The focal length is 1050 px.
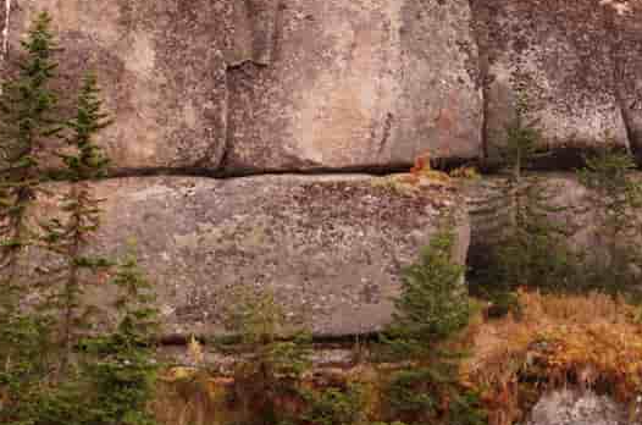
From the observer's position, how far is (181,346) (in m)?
18.9

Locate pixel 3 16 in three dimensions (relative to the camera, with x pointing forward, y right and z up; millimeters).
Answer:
(19202, -5892, 3631)

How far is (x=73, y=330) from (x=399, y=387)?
5.64 meters

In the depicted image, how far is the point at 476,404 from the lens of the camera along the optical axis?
17.6 m

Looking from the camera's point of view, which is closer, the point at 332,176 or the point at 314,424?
the point at 314,424

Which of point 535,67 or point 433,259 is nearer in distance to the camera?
point 433,259

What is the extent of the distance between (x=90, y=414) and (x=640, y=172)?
14549 mm

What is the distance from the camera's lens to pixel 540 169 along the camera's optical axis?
76.0 ft

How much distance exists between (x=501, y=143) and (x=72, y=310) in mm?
9937

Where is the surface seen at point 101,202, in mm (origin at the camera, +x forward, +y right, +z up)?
(18591, -3905, 184)

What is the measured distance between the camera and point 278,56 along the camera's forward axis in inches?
830

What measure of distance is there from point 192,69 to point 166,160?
1.89 metres

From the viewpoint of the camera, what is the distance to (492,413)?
57.9 ft

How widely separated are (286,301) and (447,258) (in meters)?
3.29

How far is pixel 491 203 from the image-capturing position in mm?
21853

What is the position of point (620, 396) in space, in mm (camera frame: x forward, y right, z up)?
(18505, 5179, -3178)

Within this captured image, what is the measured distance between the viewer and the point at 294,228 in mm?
19551

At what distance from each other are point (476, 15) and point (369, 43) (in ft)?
10.7

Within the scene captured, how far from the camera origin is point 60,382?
1535cm

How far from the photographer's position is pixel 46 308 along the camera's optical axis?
15742 mm

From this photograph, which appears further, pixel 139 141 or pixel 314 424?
pixel 139 141
